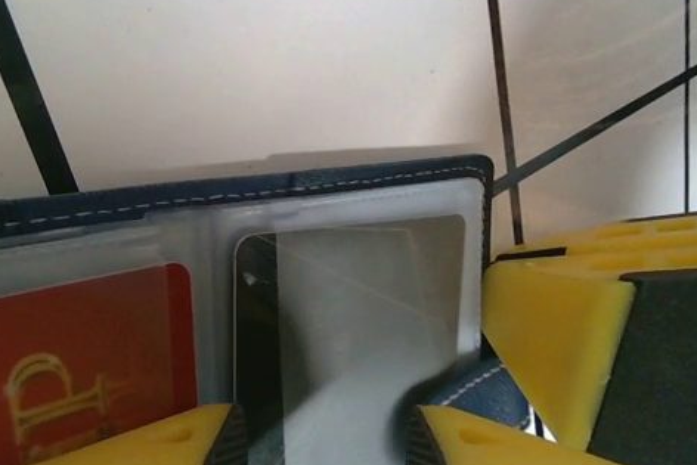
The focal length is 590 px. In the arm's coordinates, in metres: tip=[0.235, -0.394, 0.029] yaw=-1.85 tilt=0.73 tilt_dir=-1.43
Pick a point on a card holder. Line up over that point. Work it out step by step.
Card holder: pixel (174, 200)
Spot straight below the gripper: (285, 403)
Gap right in the picture: about -0.017 m
Gap up in the picture: about 0.038 m
Picture right, in the arm's axes = (cos(yaw), sin(yaw)) = (cos(-1.85), sin(-1.85)) = (-0.276, -0.961)
Picture up, in the arm's axes = (-sin(yaw), cos(yaw)) = (0.961, -0.276)
Move = gap right * picture right + gap up * picture up = -0.017 * (-0.276, -0.961) + 0.038 * (0.961, -0.276) = (0.041, 0.006) m
Target = tip + move = (0.235, -0.394) + (0.041, 0.006) = (0.276, -0.388) m
Length of the move = sqrt(0.041^2 + 0.006^2) = 0.041 m
Lined up to begin with (within 0.02 m)? 0.041 >= 0.02, so no
